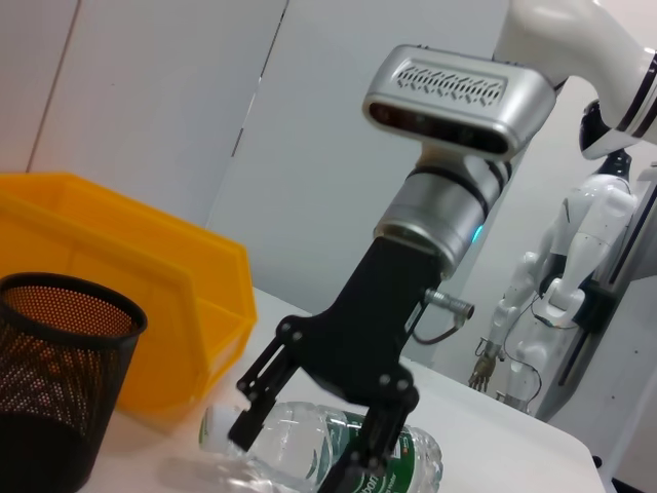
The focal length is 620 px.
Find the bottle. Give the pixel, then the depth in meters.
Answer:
(406, 456), 0.453 meters

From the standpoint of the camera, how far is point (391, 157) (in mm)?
918

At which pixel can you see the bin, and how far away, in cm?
(134, 278), 44.1 cm

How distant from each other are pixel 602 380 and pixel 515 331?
30.0 cm

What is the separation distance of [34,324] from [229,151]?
62.9cm

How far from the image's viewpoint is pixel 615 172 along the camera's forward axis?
6.450 feet

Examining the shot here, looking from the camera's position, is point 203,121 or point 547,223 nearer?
point 203,121

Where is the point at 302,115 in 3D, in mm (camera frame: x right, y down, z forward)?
(-28, -195, 910)

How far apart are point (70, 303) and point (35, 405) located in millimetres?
77

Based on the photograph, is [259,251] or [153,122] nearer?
[153,122]

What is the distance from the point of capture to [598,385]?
2037 mm

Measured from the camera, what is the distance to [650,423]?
8.032 feet

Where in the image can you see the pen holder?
(51,402)

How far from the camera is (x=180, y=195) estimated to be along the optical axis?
832mm

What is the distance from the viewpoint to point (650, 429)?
8.075ft

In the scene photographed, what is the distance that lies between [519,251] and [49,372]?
246.6 centimetres

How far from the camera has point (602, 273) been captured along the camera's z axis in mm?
1993

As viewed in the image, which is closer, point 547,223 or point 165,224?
point 165,224

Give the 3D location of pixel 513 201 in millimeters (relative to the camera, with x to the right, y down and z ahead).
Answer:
(806, -199, 2639)

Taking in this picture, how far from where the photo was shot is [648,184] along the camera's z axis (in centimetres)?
199.0
